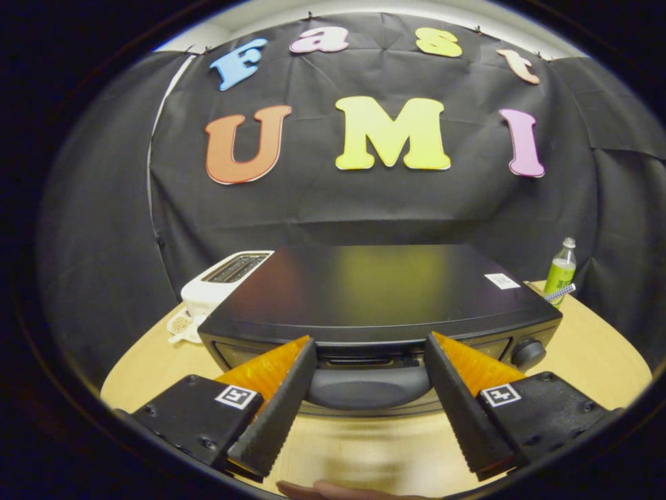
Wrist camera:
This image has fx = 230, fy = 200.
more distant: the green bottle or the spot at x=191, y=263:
spot at x=191, y=263
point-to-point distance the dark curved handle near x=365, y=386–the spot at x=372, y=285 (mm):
118
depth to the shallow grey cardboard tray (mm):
Not in frame.
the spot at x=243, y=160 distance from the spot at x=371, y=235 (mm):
526
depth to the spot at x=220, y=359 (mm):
171
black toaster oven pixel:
x=379, y=292
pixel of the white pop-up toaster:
x=225, y=279
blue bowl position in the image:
Not in the image.
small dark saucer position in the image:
Small dark saucer not found.
